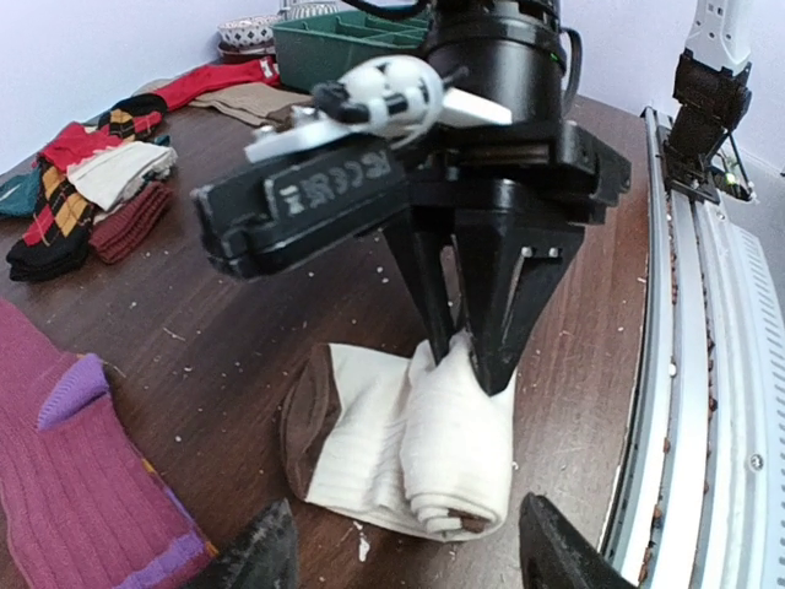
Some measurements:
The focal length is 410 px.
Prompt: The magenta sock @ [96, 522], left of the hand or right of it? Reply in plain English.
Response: Left, I think.

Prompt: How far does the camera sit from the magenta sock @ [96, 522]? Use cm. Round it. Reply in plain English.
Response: 13 centimetres, roughly.

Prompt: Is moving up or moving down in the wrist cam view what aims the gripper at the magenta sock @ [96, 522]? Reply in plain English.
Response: It has to go down to point at the magenta sock @ [96, 522].

